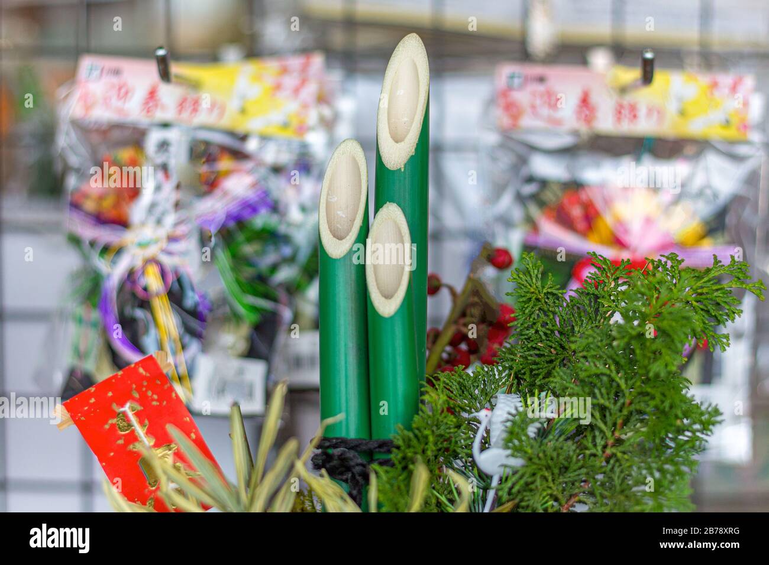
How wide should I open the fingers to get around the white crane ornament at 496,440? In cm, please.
2.3
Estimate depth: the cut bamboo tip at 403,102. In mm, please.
324
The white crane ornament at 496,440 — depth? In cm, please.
32.6
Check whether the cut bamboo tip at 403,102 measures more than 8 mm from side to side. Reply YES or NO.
YES.
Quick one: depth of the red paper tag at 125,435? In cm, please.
34.7
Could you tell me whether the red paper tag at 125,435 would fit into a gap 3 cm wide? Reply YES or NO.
NO.
